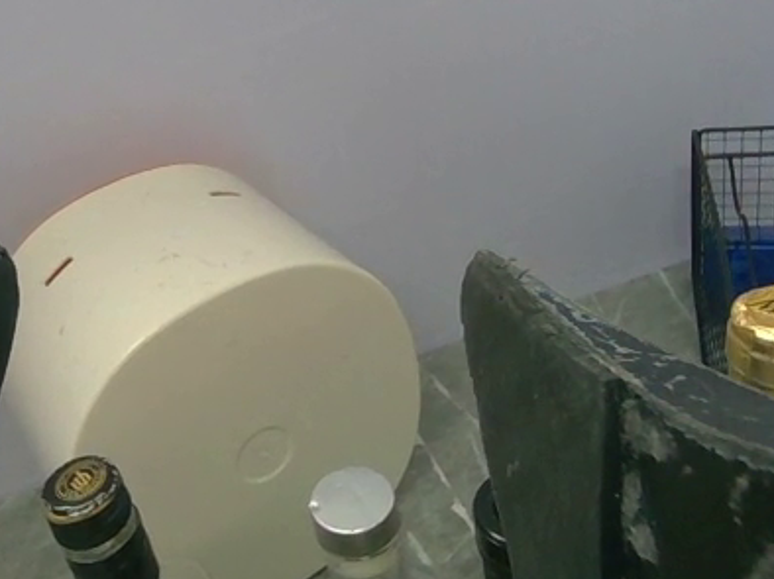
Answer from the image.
Can you measure the silver cap at pixel (350, 505) to the small black-capped bottle at pixel (91, 509), in cm? Roughly is fine.
Answer: 10 centimeters
Grasp planning: width of the silver cap, in cm? Roughly is fine.
Answer: 3 centimeters
Give me the range from the camera to the small black-capped bottle at pixel (91, 509). Give it in cm. Roughly is fine.
Answer: 29 centimeters
Find the distance between the silver cap and the camera. Give it in cm. Roughly is fine.
Answer: 32 centimeters
